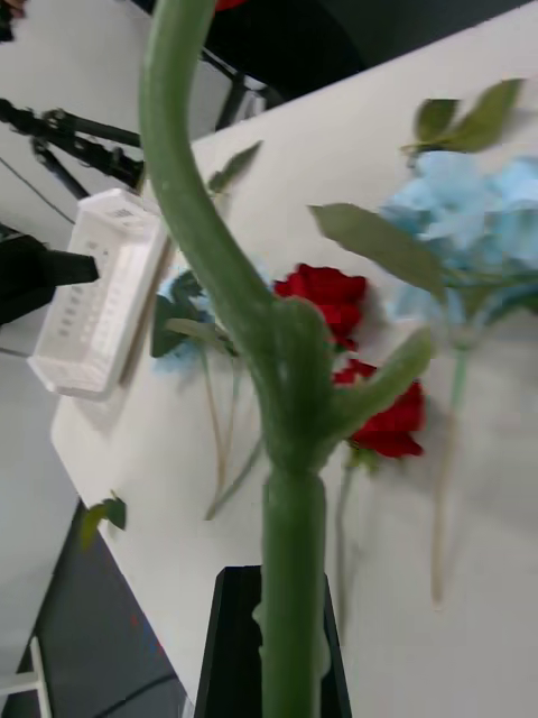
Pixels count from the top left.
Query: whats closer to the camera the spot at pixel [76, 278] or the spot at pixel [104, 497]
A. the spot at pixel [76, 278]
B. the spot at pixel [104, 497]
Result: A
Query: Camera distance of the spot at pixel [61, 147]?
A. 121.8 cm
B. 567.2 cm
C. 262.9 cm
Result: A
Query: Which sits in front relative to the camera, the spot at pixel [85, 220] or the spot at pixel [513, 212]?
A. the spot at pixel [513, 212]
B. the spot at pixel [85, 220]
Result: A
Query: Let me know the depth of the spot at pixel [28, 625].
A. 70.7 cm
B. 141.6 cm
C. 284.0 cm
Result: C
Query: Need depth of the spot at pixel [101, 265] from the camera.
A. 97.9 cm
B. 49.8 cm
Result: A
